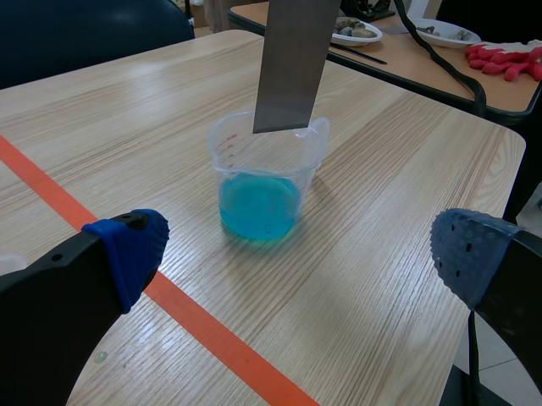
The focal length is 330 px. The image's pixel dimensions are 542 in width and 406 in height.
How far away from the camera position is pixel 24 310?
0.215 feet

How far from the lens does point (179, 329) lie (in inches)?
9.29

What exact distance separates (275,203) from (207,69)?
39.4cm

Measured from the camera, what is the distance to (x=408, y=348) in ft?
0.799

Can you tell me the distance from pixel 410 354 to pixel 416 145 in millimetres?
303

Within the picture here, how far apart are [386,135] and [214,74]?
29.6cm

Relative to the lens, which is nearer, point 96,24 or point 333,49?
point 96,24

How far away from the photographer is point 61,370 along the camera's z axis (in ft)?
0.248

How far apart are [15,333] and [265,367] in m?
0.186

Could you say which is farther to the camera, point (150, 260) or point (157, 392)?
point (157, 392)

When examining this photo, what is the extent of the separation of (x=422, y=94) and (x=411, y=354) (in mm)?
514

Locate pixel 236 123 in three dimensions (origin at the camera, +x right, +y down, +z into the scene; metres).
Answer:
(-0.033, -0.076, 0.295)

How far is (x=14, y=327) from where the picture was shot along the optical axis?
0.064 meters

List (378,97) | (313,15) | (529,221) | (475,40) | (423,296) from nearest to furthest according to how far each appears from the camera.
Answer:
1. (313,15)
2. (423,296)
3. (378,97)
4. (475,40)
5. (529,221)

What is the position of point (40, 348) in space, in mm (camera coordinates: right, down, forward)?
(-49, 29, 69)

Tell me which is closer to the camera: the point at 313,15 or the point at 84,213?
the point at 313,15

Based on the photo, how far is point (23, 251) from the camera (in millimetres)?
268

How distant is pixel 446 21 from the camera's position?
3.154 feet

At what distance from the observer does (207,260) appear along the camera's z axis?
282 millimetres

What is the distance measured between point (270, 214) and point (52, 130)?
303mm

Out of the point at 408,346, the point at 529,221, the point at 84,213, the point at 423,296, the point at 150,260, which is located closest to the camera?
the point at 150,260

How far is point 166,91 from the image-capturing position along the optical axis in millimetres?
492

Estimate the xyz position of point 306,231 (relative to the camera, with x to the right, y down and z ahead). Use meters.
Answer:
(0.032, 0.021, 0.318)
